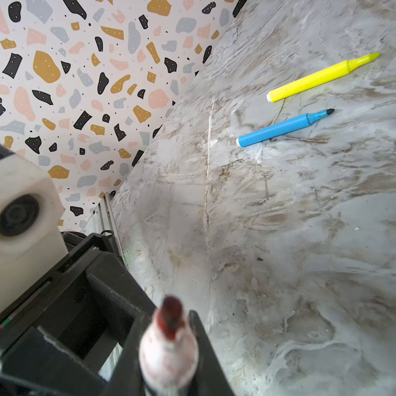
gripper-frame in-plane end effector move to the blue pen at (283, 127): right: 0.154 metres, up: 0.033 metres
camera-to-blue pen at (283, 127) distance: 0.286 metres
